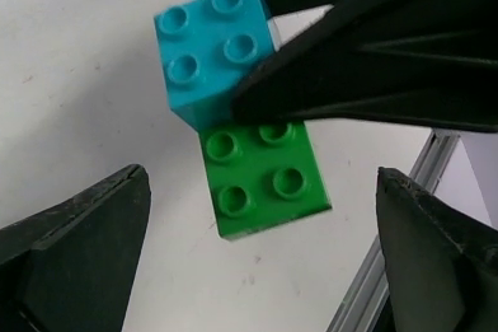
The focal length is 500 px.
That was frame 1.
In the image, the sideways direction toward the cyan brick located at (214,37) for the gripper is left.
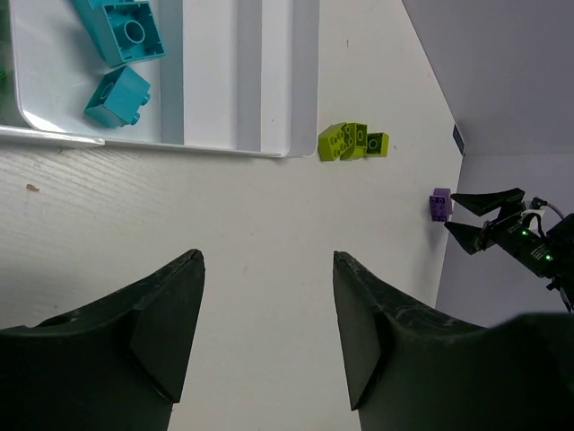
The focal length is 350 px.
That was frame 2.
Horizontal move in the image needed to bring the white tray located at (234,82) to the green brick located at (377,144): right.
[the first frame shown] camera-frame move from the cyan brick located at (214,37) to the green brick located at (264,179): 0.01 metres to the right, 0.04 metres down and 0.00 metres back
